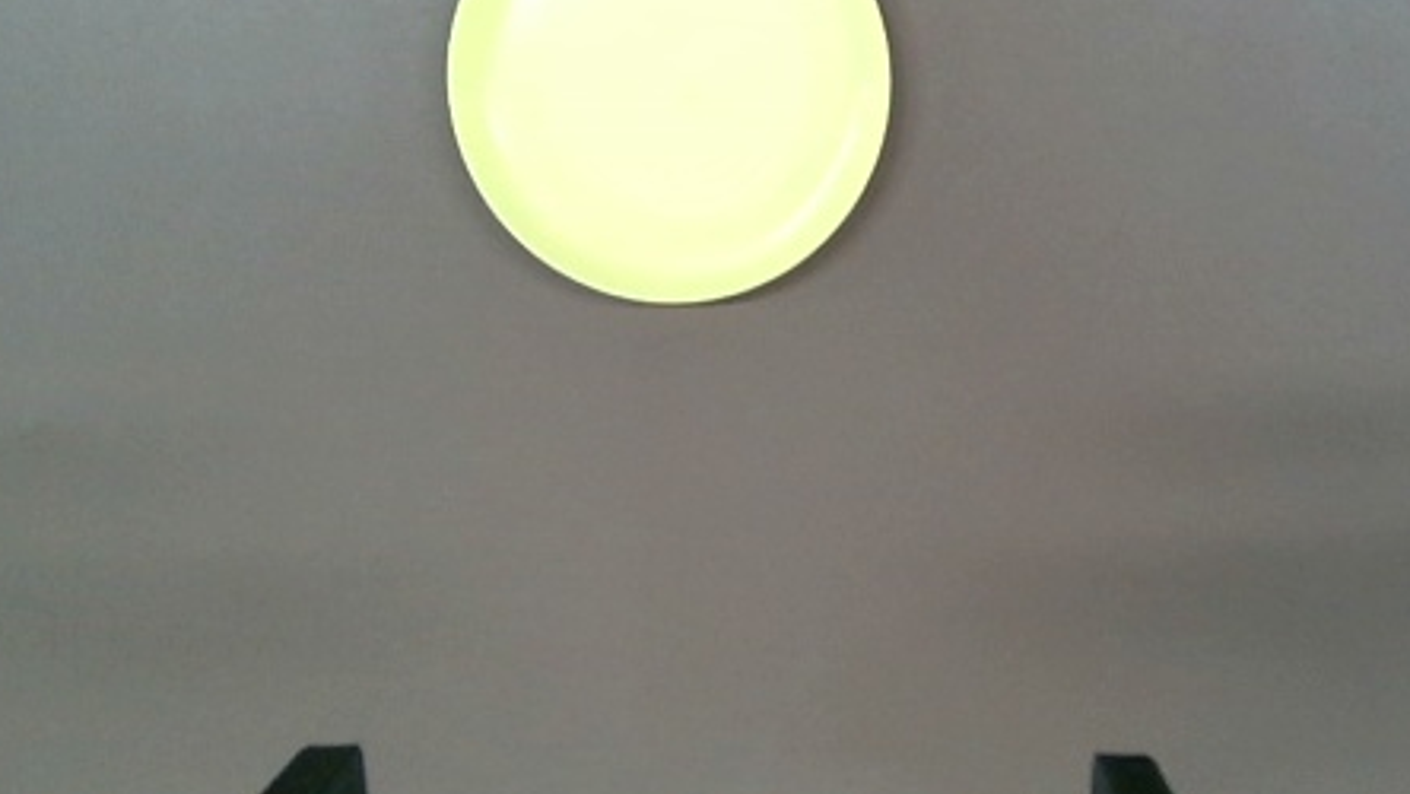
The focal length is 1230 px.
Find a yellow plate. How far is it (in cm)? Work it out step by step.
Location: (671, 80)
Edges: (449, 77), (887, 77)
Size in the image = 887 − 449 = 438 px
Physical size ≈ 18.3 cm
Distance = focal length × physical size ÷ size in the image = 1230 × 18.3 ÷ 438 = 51.4 cm
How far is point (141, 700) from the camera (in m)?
0.578
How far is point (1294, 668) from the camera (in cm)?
57.0
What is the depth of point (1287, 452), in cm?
55.3
